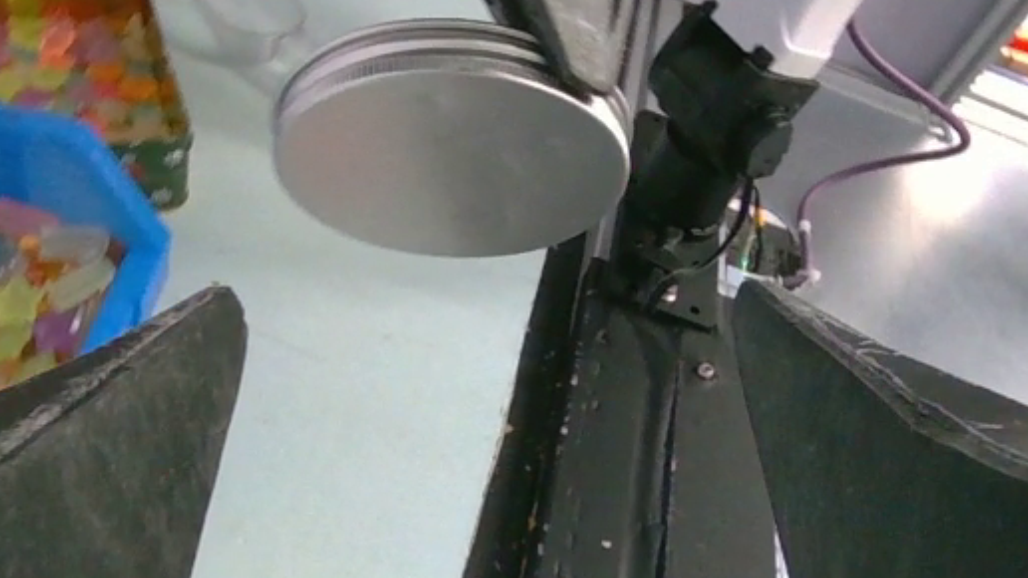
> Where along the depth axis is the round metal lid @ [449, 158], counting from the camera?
19.0 centimetres.
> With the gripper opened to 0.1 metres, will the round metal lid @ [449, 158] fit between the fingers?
Yes.
